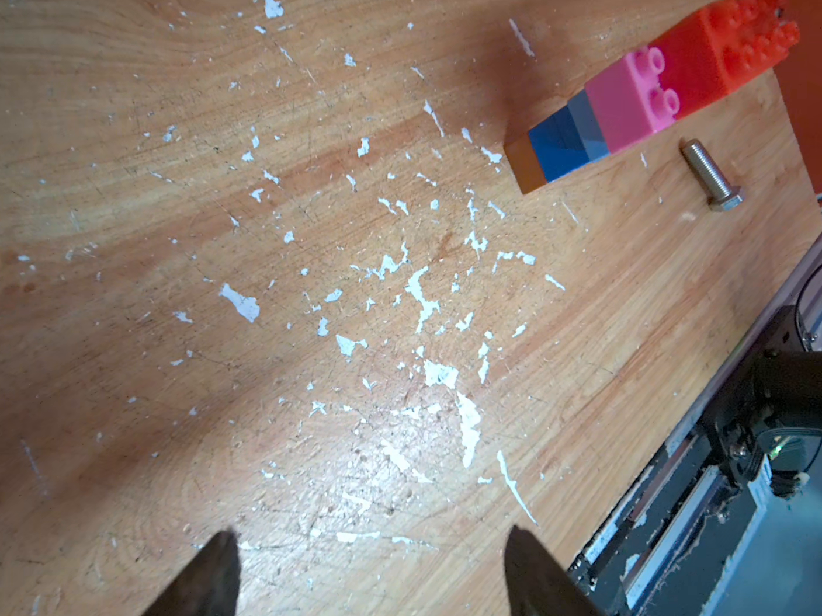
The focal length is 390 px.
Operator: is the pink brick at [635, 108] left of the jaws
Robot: no
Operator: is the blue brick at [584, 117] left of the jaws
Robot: no
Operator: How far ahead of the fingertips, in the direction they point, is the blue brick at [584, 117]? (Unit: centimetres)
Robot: It's 14.6 centimetres.
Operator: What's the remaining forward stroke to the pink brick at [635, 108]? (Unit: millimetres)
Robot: Looks like 119 millimetres.
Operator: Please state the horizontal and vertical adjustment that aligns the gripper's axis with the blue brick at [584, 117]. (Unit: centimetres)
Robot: Move the gripper 10.3 centimetres to the right and 8.7 centimetres up.
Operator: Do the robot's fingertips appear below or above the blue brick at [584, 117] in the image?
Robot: In the image, the robot's fingertips are below the blue brick at [584, 117].
